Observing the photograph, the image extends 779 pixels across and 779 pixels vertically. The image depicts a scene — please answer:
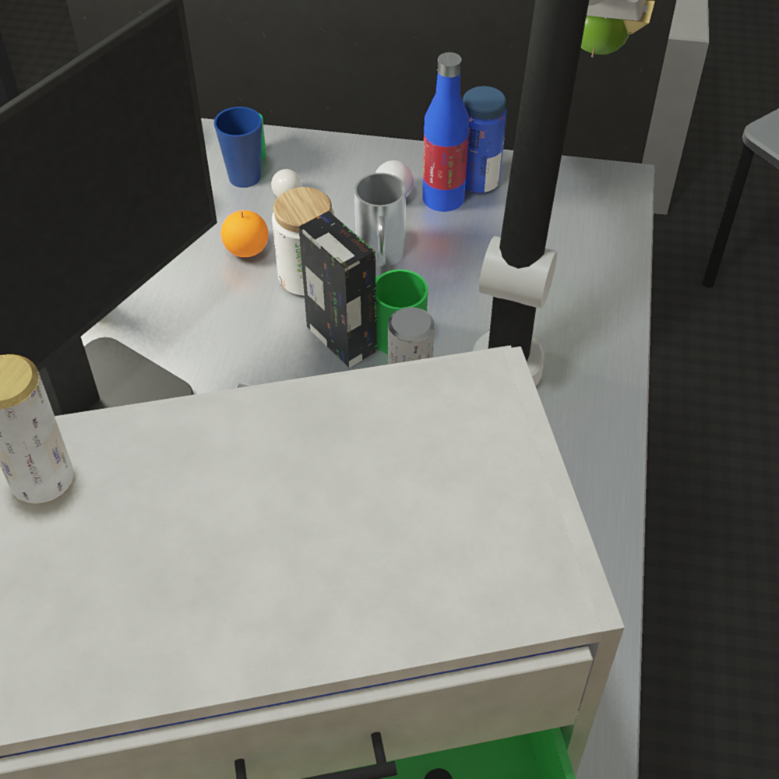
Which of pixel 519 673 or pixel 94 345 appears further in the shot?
pixel 94 345

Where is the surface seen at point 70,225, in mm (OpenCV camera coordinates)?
(-331, -170, 1199)

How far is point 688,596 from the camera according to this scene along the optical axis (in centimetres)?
227.9

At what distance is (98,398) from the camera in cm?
139.8

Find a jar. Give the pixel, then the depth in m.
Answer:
[484,138], 1.574 m

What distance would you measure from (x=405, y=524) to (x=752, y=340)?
197.1 cm

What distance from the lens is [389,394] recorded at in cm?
102.8

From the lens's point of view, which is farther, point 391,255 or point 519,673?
point 391,255

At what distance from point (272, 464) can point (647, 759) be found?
136.5 centimetres

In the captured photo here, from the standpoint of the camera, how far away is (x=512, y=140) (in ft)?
6.677

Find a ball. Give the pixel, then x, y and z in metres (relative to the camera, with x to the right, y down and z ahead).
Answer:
(285, 181), at (-0.145, -0.290, 1.614)

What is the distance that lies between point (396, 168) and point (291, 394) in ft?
2.173

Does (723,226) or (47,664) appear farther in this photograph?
(723,226)

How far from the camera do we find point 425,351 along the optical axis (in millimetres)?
1322

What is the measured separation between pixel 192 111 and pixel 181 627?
633 mm

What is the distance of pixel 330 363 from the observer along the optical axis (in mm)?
1451

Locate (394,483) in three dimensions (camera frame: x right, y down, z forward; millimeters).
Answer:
(4, 79, 967)

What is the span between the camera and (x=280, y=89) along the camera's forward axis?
2033 millimetres

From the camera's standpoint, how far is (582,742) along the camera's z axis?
1049mm
